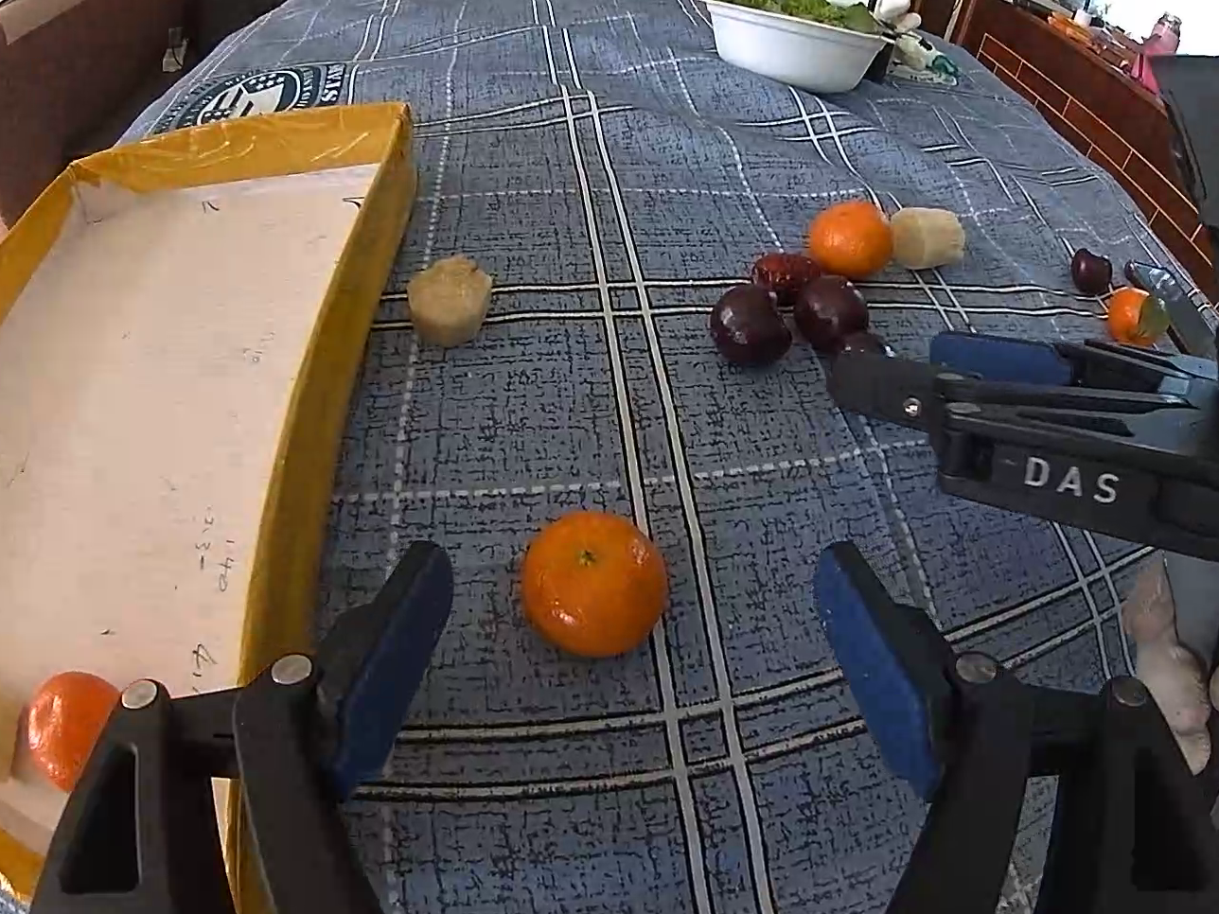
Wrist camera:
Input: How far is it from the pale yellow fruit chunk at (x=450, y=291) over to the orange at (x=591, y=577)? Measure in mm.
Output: 117
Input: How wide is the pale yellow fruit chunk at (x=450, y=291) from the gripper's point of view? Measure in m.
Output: 0.030
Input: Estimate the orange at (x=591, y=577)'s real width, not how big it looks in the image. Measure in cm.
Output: 3.4
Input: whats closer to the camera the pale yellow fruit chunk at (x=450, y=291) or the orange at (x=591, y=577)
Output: orange
